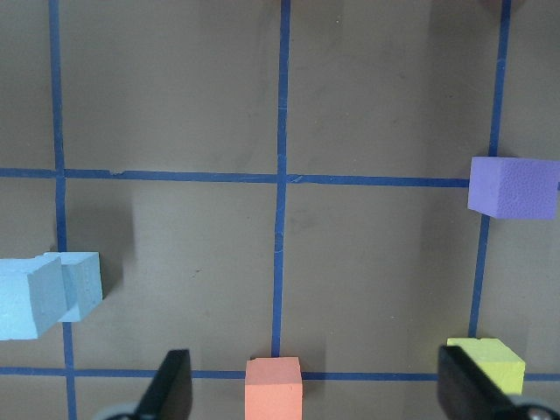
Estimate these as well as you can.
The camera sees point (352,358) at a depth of forty-nine centimetres.
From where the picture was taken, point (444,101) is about forty-five centimetres away.
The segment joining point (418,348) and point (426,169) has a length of twenty-two centimetres.
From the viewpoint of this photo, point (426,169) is forty-six centimetres away.
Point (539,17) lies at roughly forty-four centimetres from the camera.
